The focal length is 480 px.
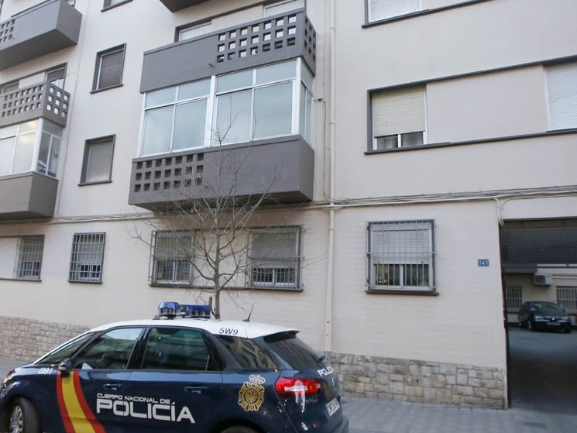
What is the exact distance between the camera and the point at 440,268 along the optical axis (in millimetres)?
9262

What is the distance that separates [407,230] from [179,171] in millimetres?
5224

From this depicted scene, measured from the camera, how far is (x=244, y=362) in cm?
465

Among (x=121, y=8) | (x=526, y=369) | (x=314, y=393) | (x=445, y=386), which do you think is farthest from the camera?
(x=121, y=8)

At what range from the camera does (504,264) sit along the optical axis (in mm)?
9882

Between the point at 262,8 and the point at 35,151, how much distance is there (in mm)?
7796

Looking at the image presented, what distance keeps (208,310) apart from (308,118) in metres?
5.67

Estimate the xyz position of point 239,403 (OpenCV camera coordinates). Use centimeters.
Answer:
(-46, 173, 442)

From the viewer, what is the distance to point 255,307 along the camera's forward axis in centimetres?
1050

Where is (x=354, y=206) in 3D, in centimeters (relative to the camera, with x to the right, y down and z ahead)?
(132, -21, 1009)

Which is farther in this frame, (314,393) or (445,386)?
(445,386)

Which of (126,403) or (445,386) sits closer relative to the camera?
(126,403)

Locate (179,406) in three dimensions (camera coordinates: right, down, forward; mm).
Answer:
(-1077, 1865, 4626)

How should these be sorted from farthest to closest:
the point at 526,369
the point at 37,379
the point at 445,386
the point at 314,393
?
the point at 526,369 → the point at 445,386 → the point at 37,379 → the point at 314,393

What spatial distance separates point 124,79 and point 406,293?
1000 centimetres

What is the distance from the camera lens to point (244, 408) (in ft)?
14.4

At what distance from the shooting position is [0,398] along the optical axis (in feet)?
18.3

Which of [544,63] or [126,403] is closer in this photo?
[126,403]

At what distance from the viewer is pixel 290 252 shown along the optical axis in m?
10.5

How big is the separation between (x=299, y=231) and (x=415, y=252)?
2.42 meters

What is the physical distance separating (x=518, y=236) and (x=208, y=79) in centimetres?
747

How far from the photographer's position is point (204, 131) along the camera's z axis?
1115 cm

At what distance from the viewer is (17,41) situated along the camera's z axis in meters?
15.1
